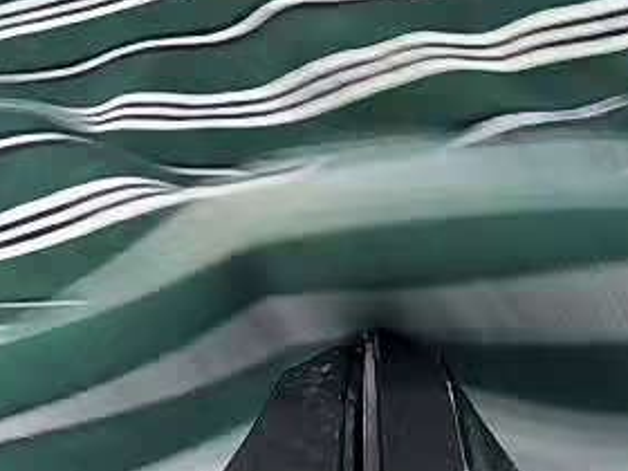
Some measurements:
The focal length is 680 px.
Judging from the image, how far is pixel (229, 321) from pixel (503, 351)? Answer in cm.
Roughly 3.7 cm

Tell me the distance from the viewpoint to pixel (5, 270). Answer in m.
Roughly 0.148 m

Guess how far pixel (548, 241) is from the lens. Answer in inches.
Roughly 3.4 in

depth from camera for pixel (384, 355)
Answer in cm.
Roughly 7.9 cm

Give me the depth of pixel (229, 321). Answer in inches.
Roughly 3.7 in

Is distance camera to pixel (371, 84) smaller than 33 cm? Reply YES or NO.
YES

